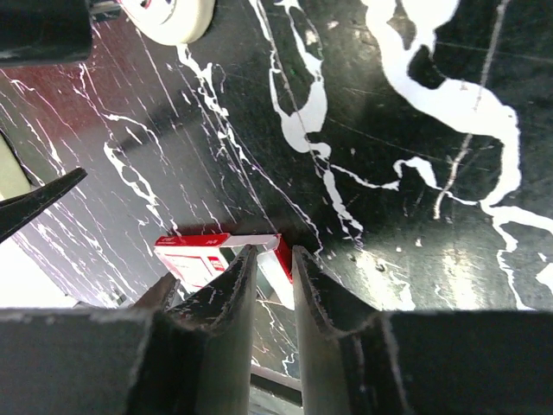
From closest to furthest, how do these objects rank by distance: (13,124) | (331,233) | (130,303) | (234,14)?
1. (234,14)
2. (331,233)
3. (13,124)
4. (130,303)

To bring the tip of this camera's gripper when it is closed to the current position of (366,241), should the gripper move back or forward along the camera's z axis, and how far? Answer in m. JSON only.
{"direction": "back", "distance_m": 0.025}

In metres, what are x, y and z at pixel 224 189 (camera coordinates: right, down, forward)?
(-0.025, -0.010, 0.153)

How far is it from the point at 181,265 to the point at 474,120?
17.8 cm

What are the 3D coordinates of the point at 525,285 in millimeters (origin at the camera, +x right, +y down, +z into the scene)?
(73, 22, 99)

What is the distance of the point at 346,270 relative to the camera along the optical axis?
5.52 inches

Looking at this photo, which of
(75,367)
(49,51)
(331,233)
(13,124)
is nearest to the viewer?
(75,367)

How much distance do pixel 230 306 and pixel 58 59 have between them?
0.071 metres

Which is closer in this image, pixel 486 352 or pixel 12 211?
pixel 486 352

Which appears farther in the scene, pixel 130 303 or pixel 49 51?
pixel 130 303

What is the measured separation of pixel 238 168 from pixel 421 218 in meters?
0.072

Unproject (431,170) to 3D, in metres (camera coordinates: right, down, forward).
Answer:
(0.042, -0.011, 0.094)

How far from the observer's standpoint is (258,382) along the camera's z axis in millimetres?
314

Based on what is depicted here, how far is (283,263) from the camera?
5.98 inches

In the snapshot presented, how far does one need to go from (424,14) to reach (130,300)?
393 mm

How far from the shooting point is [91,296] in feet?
1.643

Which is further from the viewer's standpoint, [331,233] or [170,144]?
[170,144]

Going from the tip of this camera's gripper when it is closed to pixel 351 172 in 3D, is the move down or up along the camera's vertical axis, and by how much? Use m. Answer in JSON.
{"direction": "up", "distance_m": 0.032}

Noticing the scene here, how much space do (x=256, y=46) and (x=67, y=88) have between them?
12.8 centimetres

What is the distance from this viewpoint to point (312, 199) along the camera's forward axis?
127 millimetres

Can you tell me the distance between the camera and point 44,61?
0.247 ft

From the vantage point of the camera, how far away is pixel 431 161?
92 mm

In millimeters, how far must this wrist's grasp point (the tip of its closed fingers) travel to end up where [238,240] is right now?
24

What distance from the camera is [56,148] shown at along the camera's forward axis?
23.0cm

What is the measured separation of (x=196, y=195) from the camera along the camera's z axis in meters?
0.169

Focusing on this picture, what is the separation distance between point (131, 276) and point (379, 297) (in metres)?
0.255

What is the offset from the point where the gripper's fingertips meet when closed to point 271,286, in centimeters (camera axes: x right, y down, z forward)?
(-0.2, 1.9, 2.2)
